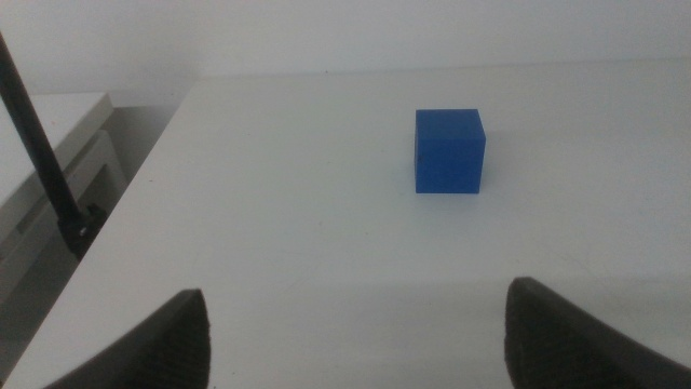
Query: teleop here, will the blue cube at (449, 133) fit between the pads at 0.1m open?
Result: Yes
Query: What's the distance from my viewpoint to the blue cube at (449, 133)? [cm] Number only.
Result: 35.5
